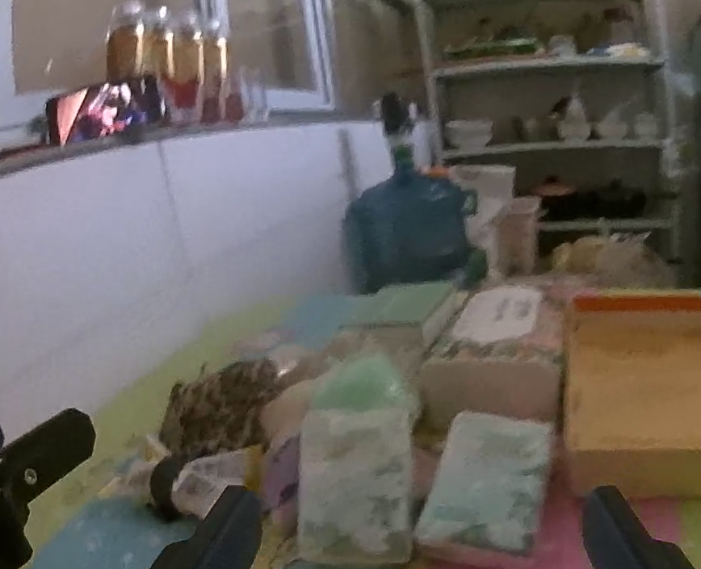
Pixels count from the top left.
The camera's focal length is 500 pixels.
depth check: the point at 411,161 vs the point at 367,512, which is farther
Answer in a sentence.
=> Ranking the point at 411,161 and the point at 367,512 by depth, the farther comes out as the point at 411,161.
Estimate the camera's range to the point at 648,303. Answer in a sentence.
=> Measured from the camera, the point at 648,303 is 37.5 centimeters away.
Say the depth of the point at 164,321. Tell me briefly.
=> The depth at the point at 164,321 is 59.1 centimeters.
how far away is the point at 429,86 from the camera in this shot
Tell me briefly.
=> The point at 429,86 sits 190.3 centimeters from the camera.
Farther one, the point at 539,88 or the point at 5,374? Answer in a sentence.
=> Between the point at 539,88 and the point at 5,374, the more distant from the lens is the point at 539,88.
